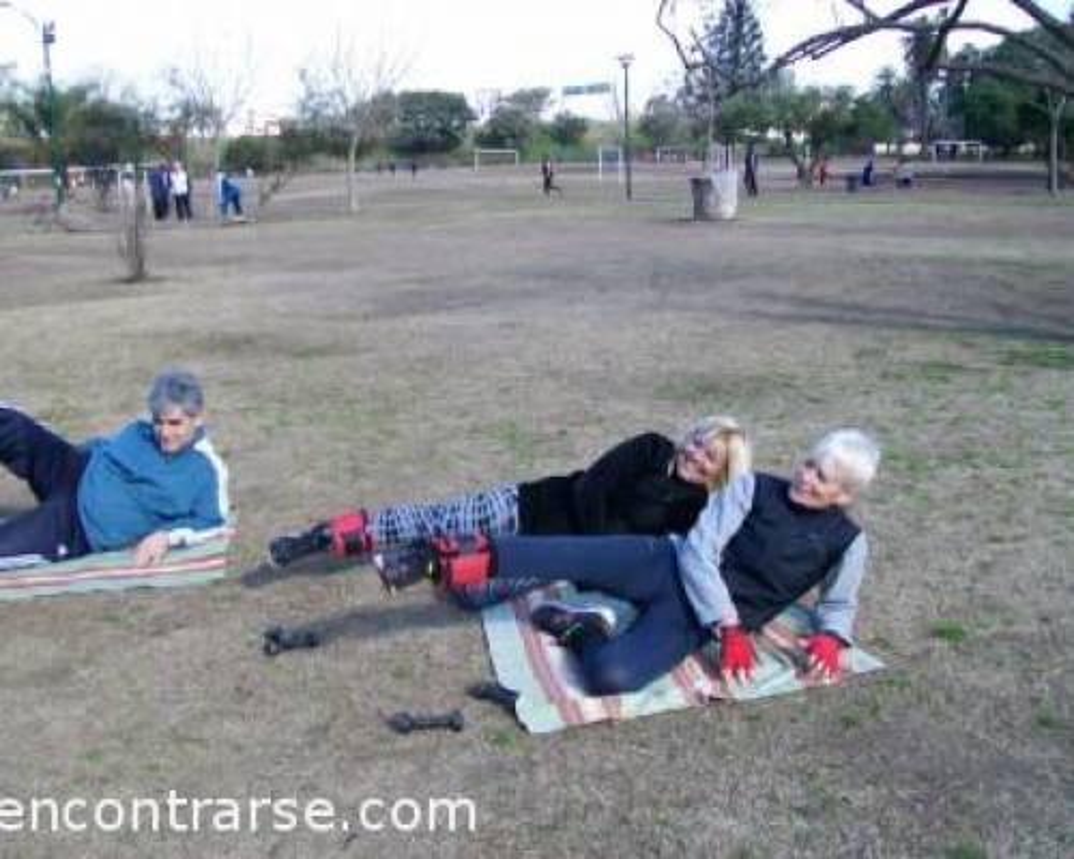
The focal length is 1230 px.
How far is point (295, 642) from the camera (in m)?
4.49
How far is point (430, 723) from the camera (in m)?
3.88
